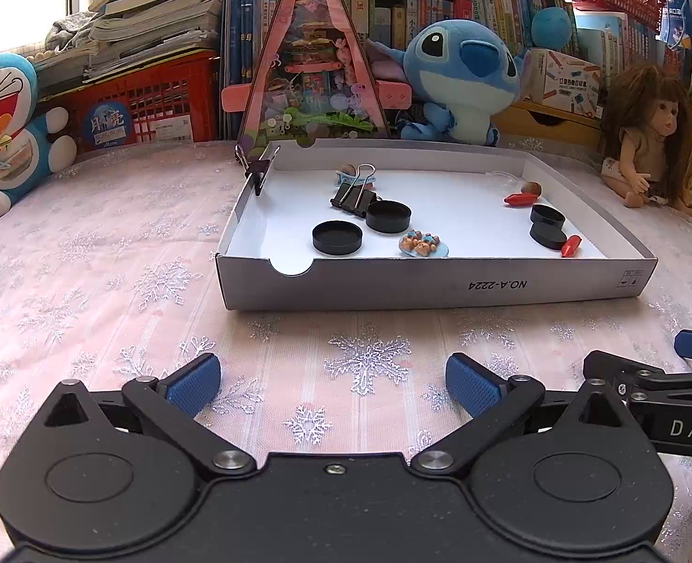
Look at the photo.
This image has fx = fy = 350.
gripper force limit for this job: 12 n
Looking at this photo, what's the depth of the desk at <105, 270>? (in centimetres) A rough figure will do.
About 20 cm.
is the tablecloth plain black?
no, it's pale pink with snowflakes
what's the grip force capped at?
the grip force is capped at 12 n.
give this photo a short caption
gripper facing a shallow box of small items
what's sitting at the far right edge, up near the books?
it's a doll with long brown hair.
